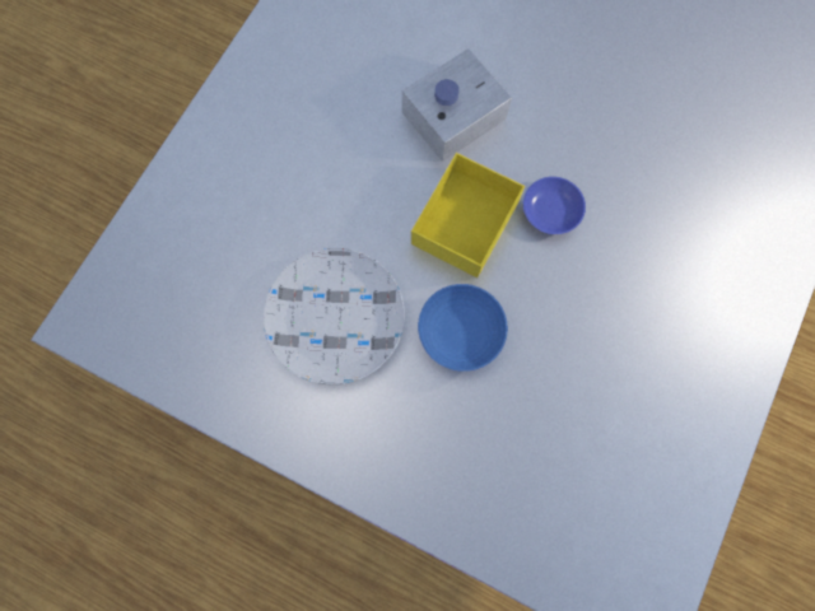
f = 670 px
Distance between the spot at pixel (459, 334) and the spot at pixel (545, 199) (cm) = 26.8
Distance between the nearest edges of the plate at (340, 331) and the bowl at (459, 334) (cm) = 2.3
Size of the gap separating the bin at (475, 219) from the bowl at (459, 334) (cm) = 2.4
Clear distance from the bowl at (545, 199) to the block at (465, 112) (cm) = 12.4
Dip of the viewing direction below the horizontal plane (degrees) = 75
